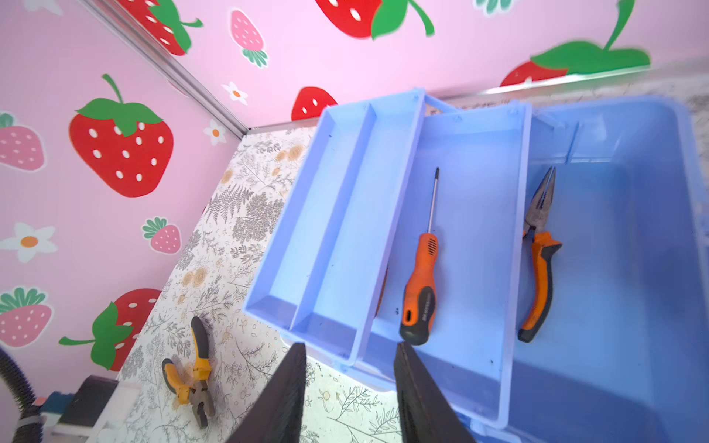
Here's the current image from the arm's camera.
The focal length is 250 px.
**The orange-handled screwdriver near (420, 276) on the left side of the tool?**
No

**Along the gripper's forward direction, how far do the fingertips have left to the orange-handled screwdriver near (420, 276)? (in meters) Reply in plain English.**
0.095 metres in the pointing direction.

